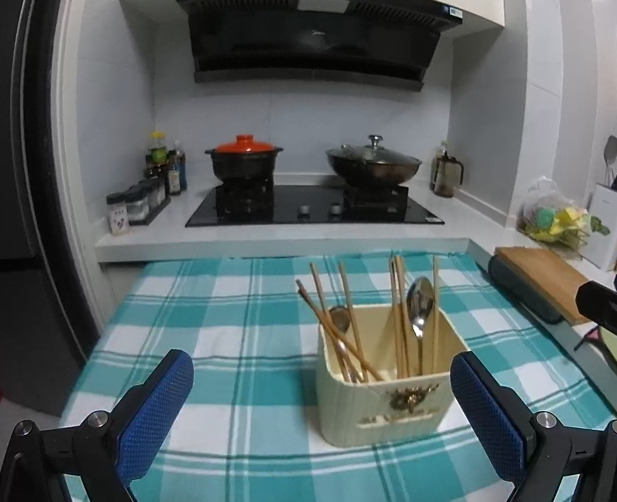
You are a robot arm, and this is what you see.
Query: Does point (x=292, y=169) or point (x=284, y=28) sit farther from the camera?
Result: point (x=292, y=169)
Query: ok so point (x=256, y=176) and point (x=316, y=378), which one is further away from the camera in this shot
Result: point (x=256, y=176)
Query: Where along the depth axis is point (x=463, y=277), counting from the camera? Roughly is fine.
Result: 0.69 m
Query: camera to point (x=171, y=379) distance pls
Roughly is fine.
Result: 0.09 m
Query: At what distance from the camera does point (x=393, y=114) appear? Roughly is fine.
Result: 1.18 m
